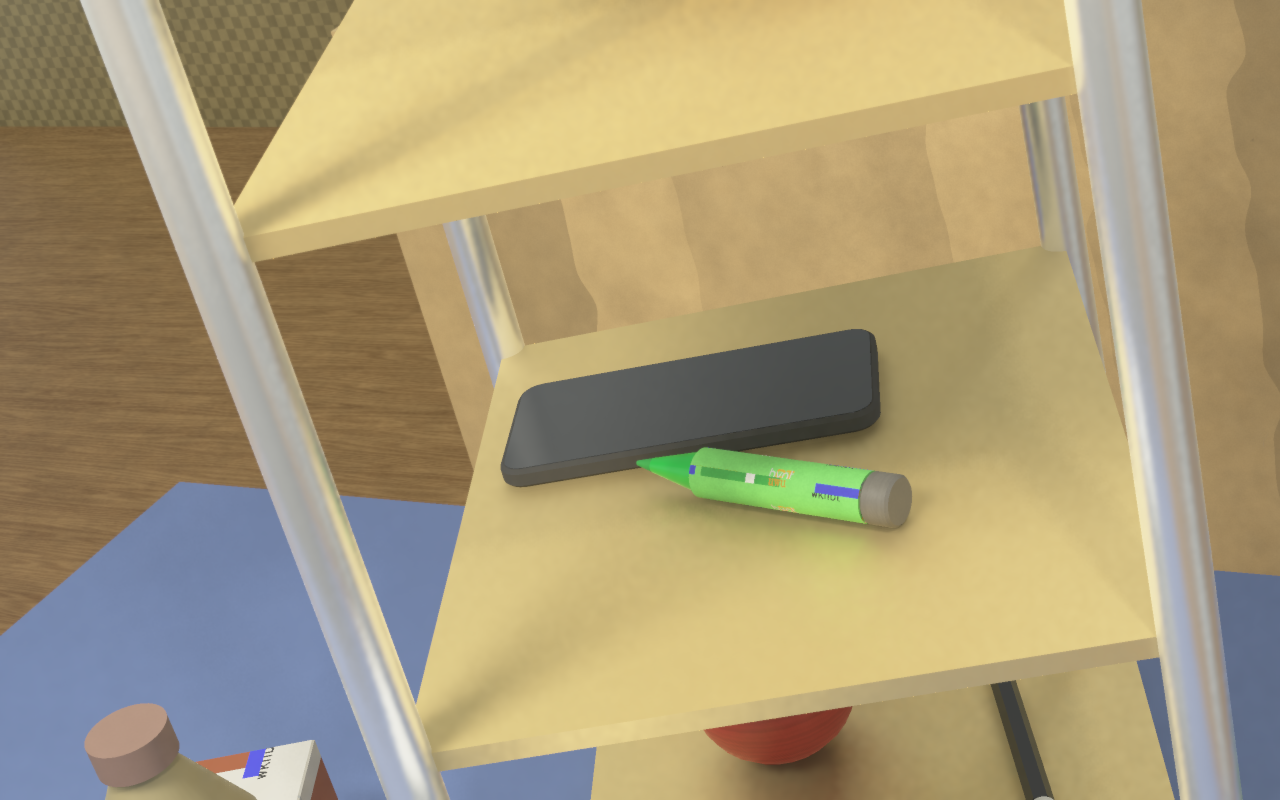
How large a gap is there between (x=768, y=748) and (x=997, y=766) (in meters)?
0.095

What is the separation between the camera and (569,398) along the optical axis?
795 mm

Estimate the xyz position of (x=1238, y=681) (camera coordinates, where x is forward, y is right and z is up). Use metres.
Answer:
(0.851, 0.256, -0.120)

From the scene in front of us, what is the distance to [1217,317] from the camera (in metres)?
1.176

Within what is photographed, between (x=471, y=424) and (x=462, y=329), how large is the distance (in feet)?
0.283

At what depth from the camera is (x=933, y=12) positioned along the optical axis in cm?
56.7

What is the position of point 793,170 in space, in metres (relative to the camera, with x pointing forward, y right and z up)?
(1.264, 0.097, 0.146)

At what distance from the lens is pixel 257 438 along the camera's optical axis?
22.11 inches

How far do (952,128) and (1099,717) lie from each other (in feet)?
1.515

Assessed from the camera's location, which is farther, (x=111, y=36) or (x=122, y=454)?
(x=122, y=454)

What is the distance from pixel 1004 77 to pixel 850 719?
0.432 metres

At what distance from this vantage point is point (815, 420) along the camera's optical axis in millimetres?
733

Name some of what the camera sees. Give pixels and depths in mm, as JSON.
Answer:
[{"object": "marker", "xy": [789, 485], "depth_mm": 684}]

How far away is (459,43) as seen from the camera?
65.2 cm

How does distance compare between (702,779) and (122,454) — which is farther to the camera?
(122,454)

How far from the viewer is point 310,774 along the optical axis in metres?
0.845

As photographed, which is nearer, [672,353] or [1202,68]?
[672,353]

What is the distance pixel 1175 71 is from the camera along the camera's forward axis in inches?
43.65
